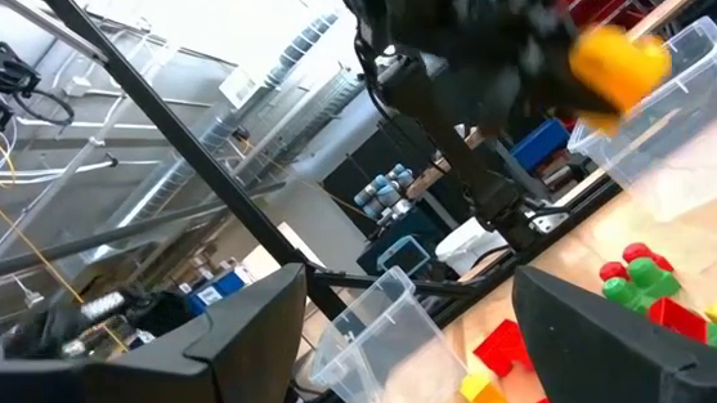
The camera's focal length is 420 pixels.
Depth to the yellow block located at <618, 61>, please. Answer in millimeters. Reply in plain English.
From the lens, the yellow block located at <618, 61> is about 318 millimeters away.

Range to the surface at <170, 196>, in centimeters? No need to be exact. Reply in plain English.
The estimated depth of the surface at <170, 196> from the camera is 469 centimeters.

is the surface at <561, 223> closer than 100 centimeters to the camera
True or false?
True

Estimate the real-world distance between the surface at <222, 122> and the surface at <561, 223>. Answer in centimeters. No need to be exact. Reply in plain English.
Measured in 3D, the distance from the surface at <222, 122> to the surface at <561, 223> is 430 centimeters.

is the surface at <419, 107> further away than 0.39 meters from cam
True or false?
True

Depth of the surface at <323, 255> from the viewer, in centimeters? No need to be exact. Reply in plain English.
The camera is separated from the surface at <323, 255> by 495 centimeters.

